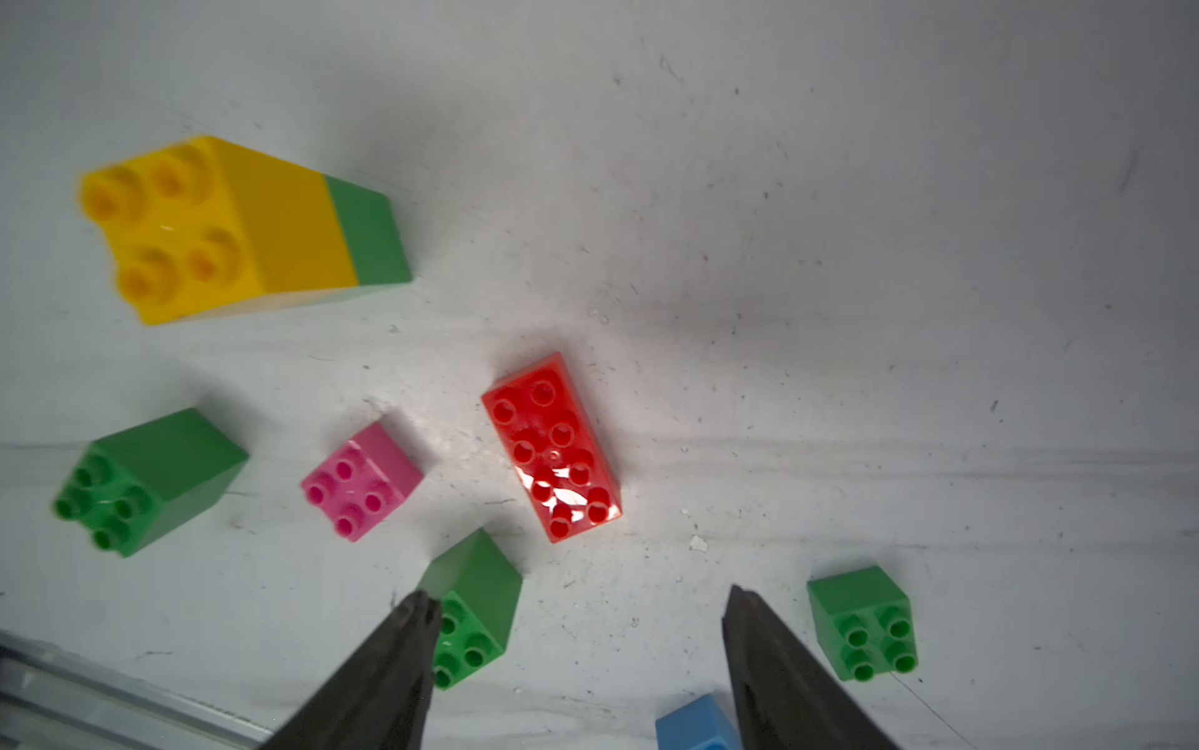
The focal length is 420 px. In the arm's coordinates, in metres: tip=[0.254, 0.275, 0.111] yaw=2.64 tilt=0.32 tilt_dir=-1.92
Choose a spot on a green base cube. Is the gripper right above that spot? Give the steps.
Green base cube: at (859, 602)
Where the gripper would land: (596, 489)
Offset right in the picture: about 0.108 m
Offset up in the picture: about -0.047 m
Picture right, in the arm's axes = (cos(yaw), sin(yaw)) = (cos(2.64), sin(2.64)) = (-0.877, 0.481)
Picture up, in the arm's axes = (-sin(yaw), cos(yaw)) = (-0.481, -0.877)
Move = offset right * picture right + offset up * picture up = 0.108 * (-0.877, 0.481) + (-0.047) * (-0.481, -0.877) = (-0.072, 0.093) m
Target = tip + move = (0.254, 0.275) + (-0.072, 0.093) = (0.182, 0.368) m
Length of the move = sqrt((-0.072)^2 + 0.093^2) = 0.118 m
Lined up (within 0.02 m)? 0.118 >= 0.02, so no
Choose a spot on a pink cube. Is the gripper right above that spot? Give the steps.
Pink cube: at (368, 477)
Where the gripper would land: (596, 489)
Offset right in the picture: about -0.090 m
Offset up in the picture: about 0.001 m
Picture right, in the arm's axes = (cos(yaw), sin(yaw)) = (cos(2.64), sin(2.64)) = (-0.877, 0.481)
Picture up, in the arm's axes = (-sin(yaw), cos(yaw)) = (-0.481, -0.877)
Move = offset right * picture right + offset up * picture up = -0.090 * (-0.877, 0.481) + 0.001 * (-0.481, -0.877) = (0.078, -0.044) m
Target = tip + move = (0.254, 0.275) + (0.078, -0.044) = (0.332, 0.231) m
Length of the move = sqrt(0.078^2 + (-0.044)^2) = 0.090 m
Lined up (within 0.02 m)? 0.090 >= 0.02, so no
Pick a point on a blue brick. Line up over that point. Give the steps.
Blue brick: at (697, 727)
Where the gripper would land: (596, 489)
Offset right in the picture: about 0.047 m
Offset up in the picture: about -0.115 m
Picture right, in the arm's axes = (cos(yaw), sin(yaw)) = (cos(2.64), sin(2.64)) = (-0.877, 0.481)
Picture up, in the arm's axes = (-sin(yaw), cos(yaw)) = (-0.481, -0.877)
Move = offset right * picture right + offset up * picture up = 0.047 * (-0.877, 0.481) + (-0.115) * (-0.481, -0.877) = (0.014, 0.123) m
Target = tip + move = (0.254, 0.275) + (0.014, 0.123) = (0.268, 0.398) m
Length of the move = sqrt(0.014^2 + 0.123^2) = 0.124 m
Lined up before moving (within 0.02 m)? 0.124 >= 0.02, so no
